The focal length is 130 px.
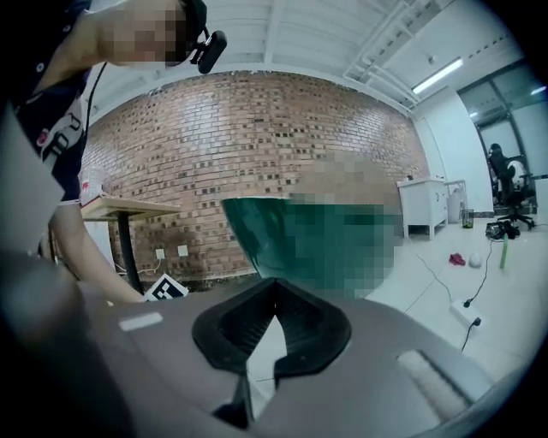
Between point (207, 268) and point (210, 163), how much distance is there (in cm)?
90.7

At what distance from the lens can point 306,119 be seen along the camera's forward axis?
1195 mm

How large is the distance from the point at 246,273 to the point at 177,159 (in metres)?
1.200

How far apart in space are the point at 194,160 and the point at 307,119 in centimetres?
121.8

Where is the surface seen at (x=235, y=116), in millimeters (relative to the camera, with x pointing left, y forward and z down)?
(406, 1060, -982)

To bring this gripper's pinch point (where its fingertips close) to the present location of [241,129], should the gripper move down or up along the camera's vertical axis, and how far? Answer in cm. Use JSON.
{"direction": "up", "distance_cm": 87.5}

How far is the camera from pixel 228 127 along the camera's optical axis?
3.438ft

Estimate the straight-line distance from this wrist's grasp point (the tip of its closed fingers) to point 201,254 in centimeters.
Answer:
112.3

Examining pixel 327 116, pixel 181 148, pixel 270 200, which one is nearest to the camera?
pixel 270 200

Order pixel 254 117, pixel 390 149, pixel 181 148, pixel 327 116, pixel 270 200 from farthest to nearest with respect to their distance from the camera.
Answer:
pixel 390 149, pixel 327 116, pixel 254 117, pixel 181 148, pixel 270 200

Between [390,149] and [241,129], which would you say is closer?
[241,129]

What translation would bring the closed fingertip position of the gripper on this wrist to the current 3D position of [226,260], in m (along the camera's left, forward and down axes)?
(0.417, 0.928, 0.320)

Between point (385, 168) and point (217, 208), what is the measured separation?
82.06 inches

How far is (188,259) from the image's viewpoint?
973mm

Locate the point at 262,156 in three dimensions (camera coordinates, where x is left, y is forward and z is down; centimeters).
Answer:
(12.6, 110.2, -54.5)

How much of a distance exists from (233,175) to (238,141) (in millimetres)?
336

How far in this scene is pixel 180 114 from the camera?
95.4 centimetres

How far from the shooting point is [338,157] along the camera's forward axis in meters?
1.248

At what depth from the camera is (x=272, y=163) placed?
1117mm

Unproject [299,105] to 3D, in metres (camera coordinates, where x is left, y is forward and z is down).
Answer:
(-0.255, 1.186, -1.247)

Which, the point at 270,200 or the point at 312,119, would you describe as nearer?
the point at 270,200

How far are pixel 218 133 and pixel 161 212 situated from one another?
843mm

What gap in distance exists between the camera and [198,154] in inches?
39.31

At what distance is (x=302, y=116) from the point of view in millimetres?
1187

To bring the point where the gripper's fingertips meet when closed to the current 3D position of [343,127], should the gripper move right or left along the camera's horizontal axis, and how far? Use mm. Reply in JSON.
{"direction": "right", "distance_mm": 815}

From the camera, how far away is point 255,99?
1.099 m
